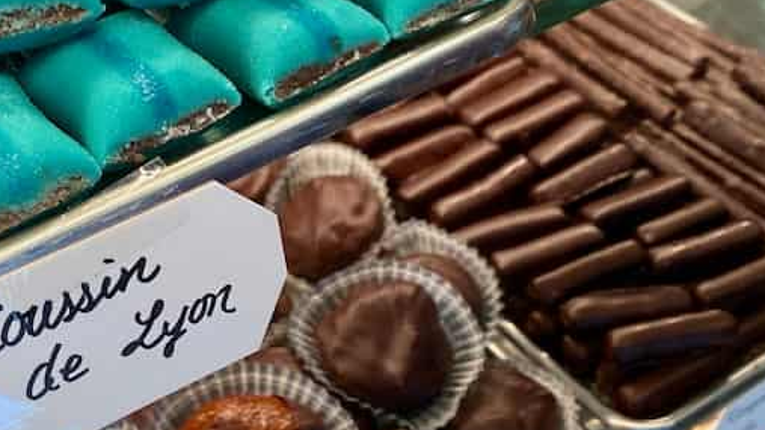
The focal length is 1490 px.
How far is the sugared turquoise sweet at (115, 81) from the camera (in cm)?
25.0
